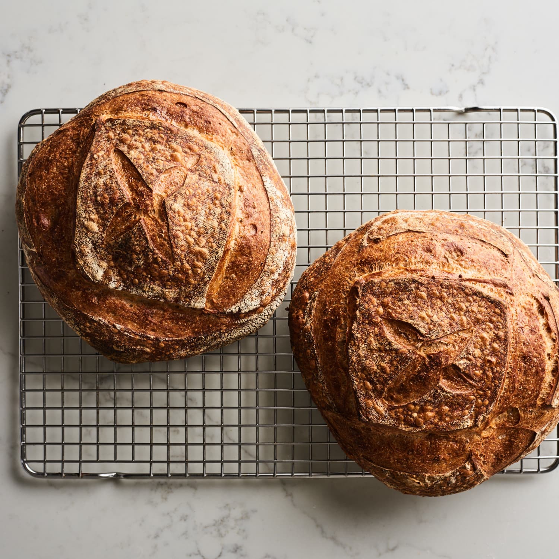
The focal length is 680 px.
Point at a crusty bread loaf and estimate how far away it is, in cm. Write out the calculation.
Location: (157, 224)
Opposite edges: (63, 126), (255, 327)
Span in the image = √((255 − 63)² + (327 − 126)²) = 278 px
True span ≈ 21.3 cm
Depth = focal length × true span ÷ span in the image = 680 × 21.3 ÷ 278 = 52.1 cm
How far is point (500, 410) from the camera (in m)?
0.515
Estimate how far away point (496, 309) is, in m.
0.500
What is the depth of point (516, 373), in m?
0.509
